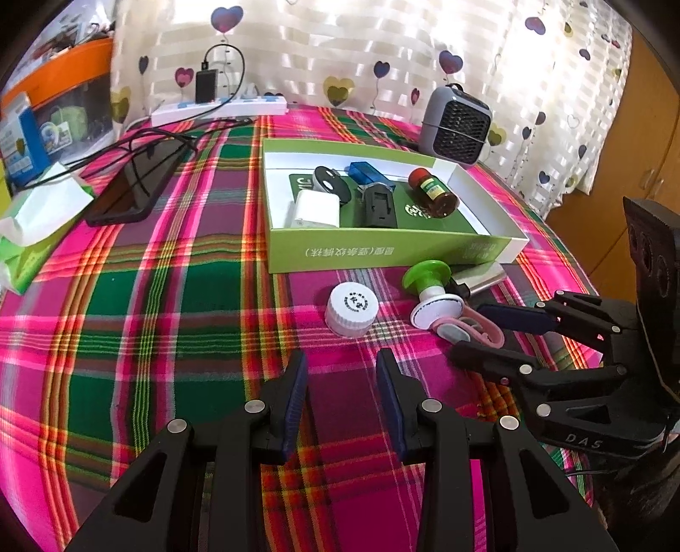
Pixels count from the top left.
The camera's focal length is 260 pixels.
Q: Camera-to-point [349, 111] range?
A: 495 mm.
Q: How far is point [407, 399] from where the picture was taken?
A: 82 mm.
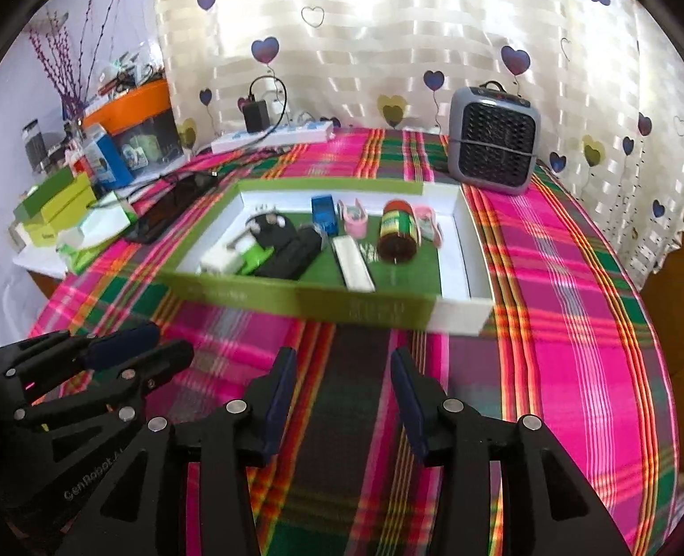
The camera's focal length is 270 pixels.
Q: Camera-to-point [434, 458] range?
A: 62 mm.
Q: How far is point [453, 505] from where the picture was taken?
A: 39 mm.
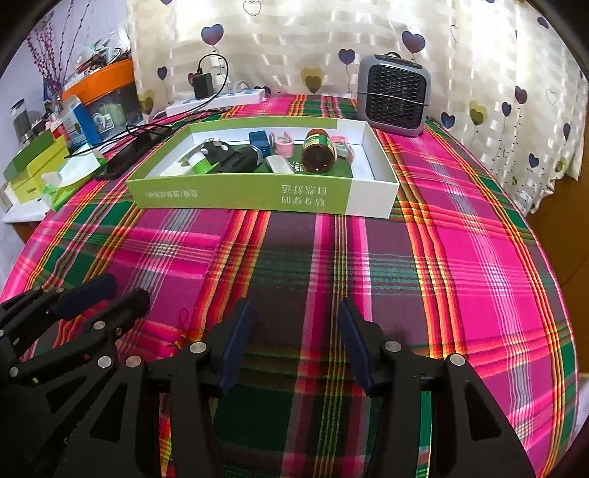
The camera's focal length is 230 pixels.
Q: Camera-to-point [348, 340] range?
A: 93 mm.
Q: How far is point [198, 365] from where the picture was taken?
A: 66 mm.
